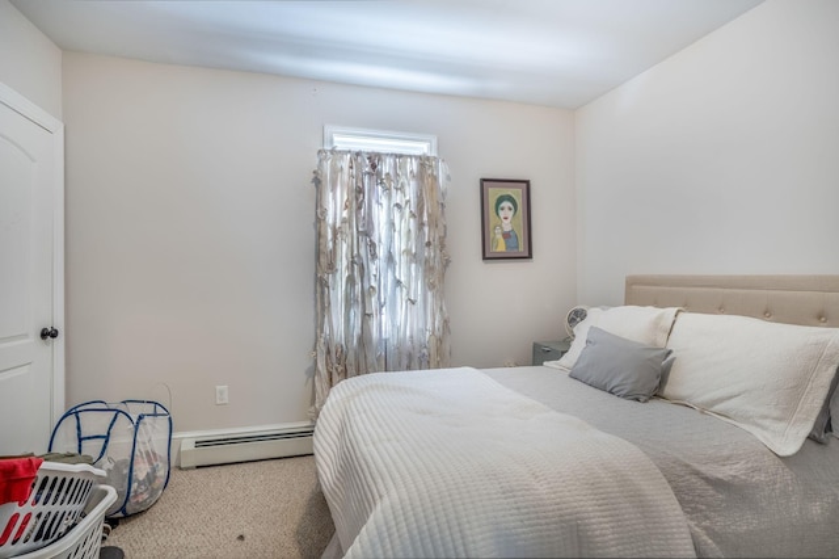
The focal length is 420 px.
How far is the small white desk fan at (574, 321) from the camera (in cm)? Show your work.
Edge pixels: (587, 307), (569, 337)
True span ≈ 26.5 cm
Span in the image = √((587 − 569)² + (337 − 307)²) = 35 px
Distance from the camera = focal length × true span / span in the image = 420 × 26.5 / 35 = 318.0 cm
